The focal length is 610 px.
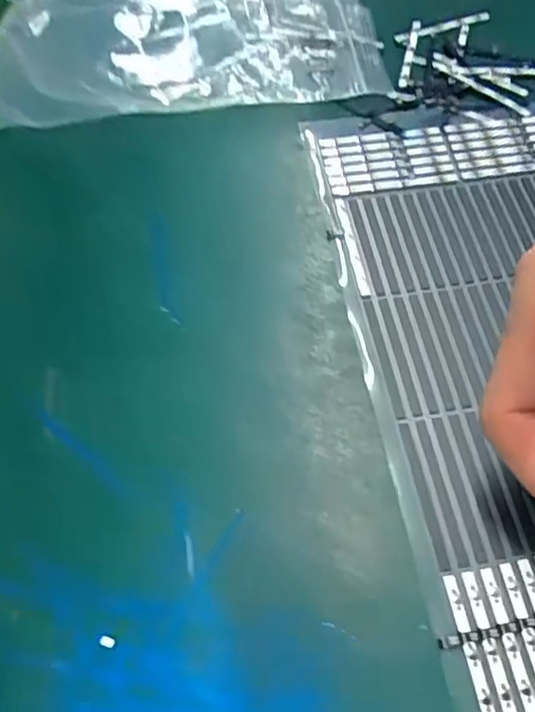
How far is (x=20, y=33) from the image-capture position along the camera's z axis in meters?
0.40

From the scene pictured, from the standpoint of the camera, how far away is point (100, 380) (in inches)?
10.41

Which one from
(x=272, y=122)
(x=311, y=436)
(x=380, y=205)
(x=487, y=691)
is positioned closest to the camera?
(x=487, y=691)

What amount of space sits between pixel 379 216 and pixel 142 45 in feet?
0.50

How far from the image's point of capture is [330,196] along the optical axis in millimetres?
312

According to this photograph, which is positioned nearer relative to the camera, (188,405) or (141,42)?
(188,405)

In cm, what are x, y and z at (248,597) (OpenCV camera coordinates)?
(-0.7, 8.0, 19.3)

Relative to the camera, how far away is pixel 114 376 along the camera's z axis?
0.26 meters

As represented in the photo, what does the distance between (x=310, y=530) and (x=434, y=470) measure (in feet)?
0.16

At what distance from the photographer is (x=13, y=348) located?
282 mm

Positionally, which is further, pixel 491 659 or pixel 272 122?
pixel 272 122

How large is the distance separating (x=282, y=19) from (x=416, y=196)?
0.489 feet

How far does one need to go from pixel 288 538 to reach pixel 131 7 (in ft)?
1.00

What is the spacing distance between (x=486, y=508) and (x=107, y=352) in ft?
0.53

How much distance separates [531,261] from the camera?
0.18 meters

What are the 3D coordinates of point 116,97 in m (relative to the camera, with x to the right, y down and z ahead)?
(-0.063, -0.111, 0.355)

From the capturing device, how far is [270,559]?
200 millimetres

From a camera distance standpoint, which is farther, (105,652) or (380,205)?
(380,205)

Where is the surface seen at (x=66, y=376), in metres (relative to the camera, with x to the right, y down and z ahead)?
(-0.074, 0.014, 0.268)

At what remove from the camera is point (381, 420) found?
23.1cm

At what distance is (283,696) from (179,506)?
0.251ft

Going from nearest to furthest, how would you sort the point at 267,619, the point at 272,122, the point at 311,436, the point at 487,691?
the point at 487,691
the point at 267,619
the point at 311,436
the point at 272,122

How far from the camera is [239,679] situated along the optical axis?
0.577ft
